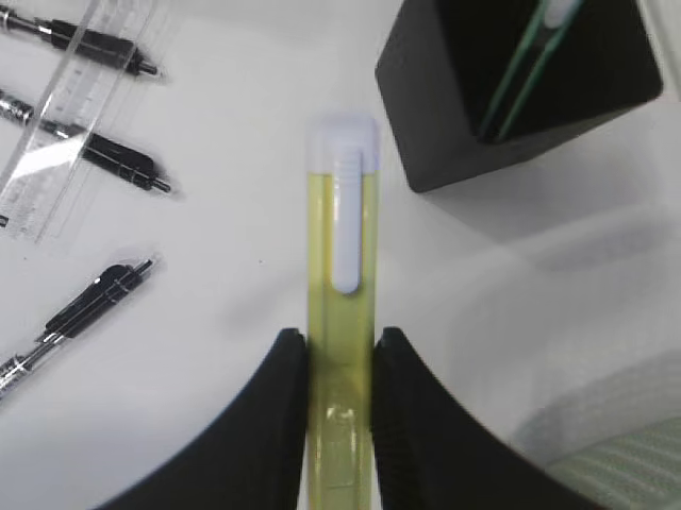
(1) Verify: TCP axis passes within 40 mm of the pen holder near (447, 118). Write 1 for yes and 0 for no.
Solution: 0
(2) Based on the hand-eye camera, up or down to aim at the yellow-green knife?
Solution: up
(3) What's the distance to the yellow-green knife from the camera position in mm?
Solution: 107
(4) How much does the wrist need to advance for the fingertips to be even with the pen holder in mm?
Solution: 98
